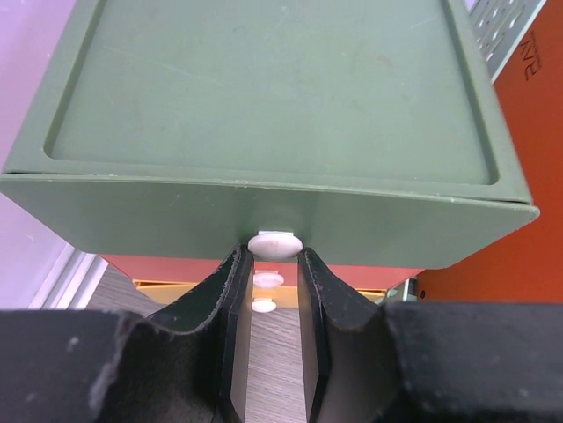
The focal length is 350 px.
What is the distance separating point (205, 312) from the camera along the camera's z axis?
78mm

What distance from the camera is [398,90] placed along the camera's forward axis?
142mm

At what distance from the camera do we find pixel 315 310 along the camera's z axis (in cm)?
8.9

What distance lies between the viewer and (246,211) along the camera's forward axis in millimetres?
127

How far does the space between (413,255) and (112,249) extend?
136 mm

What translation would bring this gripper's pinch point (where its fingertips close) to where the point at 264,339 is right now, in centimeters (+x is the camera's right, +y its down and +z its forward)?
(-1.2, 9.3, 15.5)

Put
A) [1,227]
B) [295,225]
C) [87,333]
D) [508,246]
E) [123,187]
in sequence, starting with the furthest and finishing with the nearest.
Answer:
1. [1,227]
2. [508,246]
3. [295,225]
4. [123,187]
5. [87,333]

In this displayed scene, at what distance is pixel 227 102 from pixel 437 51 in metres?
0.099

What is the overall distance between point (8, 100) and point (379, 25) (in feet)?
0.867

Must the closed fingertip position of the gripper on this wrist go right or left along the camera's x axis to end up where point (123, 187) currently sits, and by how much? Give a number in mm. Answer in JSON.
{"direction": "left", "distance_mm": 49}

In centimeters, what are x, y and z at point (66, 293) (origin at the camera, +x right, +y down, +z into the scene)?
(-20.7, 7.6, 32.8)

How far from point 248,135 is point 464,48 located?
10.8 centimetres

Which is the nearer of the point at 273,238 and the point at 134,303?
the point at 273,238

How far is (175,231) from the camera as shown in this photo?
0.460 ft

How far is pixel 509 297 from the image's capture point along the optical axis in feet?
0.700

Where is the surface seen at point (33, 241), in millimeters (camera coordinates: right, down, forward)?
(-235, 26, 323)

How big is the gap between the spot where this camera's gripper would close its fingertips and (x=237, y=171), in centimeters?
4.7

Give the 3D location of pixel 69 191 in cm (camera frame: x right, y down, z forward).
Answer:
(-7.2, -0.7, 11.6)

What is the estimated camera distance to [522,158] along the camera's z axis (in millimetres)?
232

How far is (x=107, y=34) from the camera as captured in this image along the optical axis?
0.468 feet

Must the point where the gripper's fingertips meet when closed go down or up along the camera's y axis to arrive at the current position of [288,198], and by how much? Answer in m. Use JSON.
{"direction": "up", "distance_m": 0.023}

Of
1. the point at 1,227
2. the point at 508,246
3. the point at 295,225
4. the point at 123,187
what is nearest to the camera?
the point at 123,187

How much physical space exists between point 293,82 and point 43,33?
24.1 centimetres

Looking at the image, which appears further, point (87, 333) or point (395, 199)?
point (395, 199)

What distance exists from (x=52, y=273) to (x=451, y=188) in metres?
0.378

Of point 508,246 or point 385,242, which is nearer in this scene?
point 385,242

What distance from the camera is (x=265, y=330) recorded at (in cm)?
30.8
